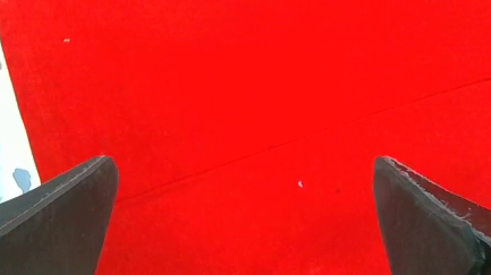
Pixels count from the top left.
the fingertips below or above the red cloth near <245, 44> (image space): below
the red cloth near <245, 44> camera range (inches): 13.1
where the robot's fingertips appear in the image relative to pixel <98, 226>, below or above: above
